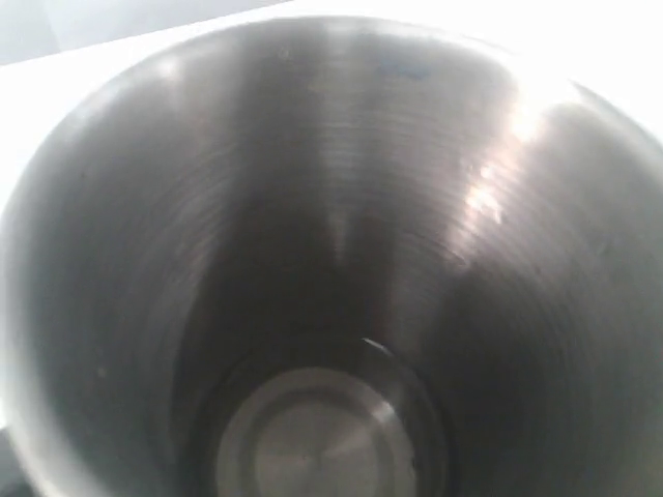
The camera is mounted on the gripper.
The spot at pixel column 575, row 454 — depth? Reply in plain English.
0.079 m.
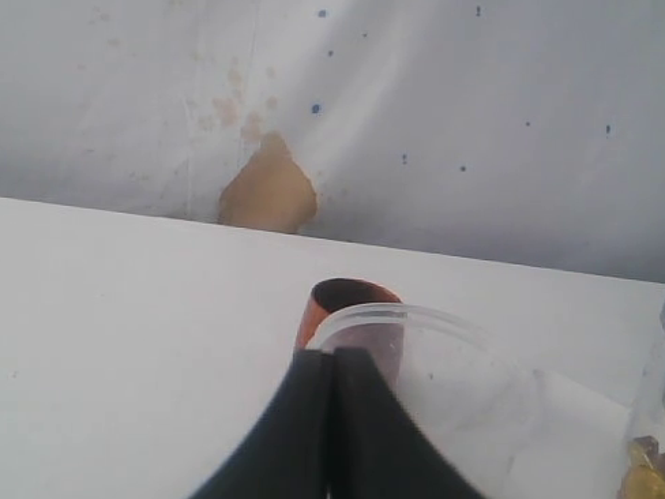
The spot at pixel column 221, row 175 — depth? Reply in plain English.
0.734 m.
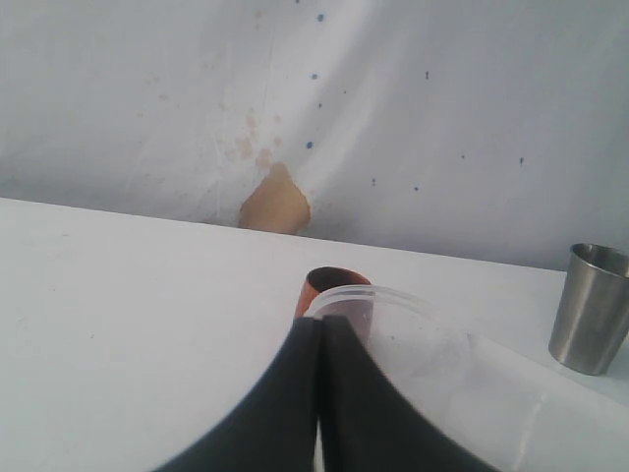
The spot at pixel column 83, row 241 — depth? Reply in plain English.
0.608 m.
